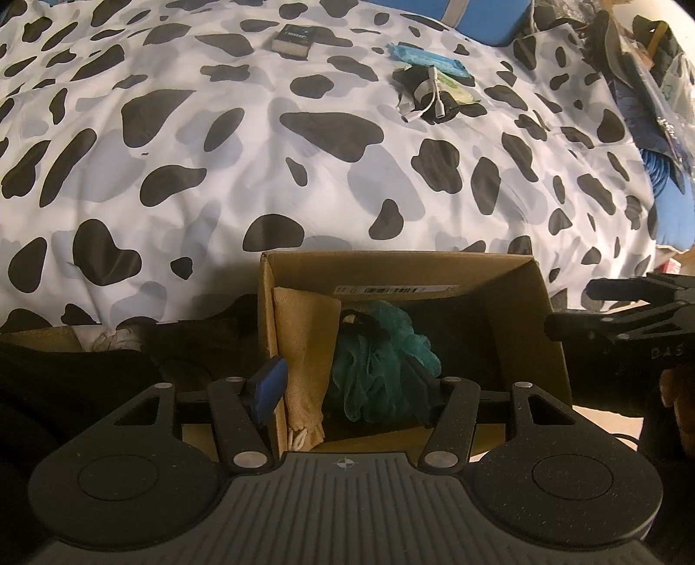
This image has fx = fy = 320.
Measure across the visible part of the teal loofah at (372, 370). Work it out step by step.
Actual size ≈ 10.3 cm
Edges: (335, 399), (421, 333)
Size in the image = √((421 − 335)² + (399 − 333)²) = 108 px
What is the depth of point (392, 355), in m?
0.276
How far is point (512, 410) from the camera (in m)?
0.079
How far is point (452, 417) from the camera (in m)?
0.079
